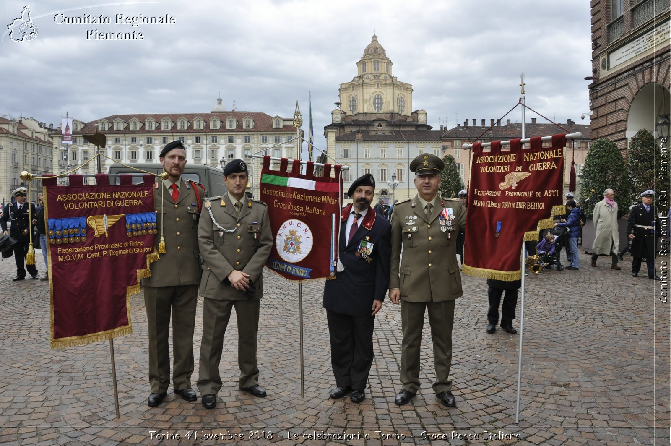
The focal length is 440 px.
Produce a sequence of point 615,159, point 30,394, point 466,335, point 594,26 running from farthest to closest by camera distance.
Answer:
1. point 594,26
2. point 615,159
3. point 466,335
4. point 30,394

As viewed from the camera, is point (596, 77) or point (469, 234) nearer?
point (469, 234)

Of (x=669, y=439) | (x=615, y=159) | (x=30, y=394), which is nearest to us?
(x=669, y=439)

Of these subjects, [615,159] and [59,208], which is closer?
[59,208]

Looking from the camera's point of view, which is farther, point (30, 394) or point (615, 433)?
point (30, 394)

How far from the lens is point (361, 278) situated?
4.19 metres

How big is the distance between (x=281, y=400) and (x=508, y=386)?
2.31m

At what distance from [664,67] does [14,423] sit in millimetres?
18205

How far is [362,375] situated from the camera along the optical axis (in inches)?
165

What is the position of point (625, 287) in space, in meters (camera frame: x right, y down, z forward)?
(6.16, 1.37, 9.35)

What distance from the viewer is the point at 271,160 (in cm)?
436

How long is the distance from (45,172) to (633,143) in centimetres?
7983

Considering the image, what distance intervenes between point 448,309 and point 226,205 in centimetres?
234

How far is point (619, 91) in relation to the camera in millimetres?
16812

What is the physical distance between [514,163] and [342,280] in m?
1.92

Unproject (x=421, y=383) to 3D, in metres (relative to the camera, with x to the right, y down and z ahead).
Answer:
(0.90, 1.68, 4.61)

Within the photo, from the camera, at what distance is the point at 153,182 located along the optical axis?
162 inches

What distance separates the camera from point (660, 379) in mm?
4625

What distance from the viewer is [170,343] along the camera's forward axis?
5.86 metres

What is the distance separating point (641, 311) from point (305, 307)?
18.7 feet

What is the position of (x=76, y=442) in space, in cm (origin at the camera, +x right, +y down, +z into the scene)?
(-202, 171, 343)

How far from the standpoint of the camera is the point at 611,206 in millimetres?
12289

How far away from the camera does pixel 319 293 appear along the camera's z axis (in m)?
9.45
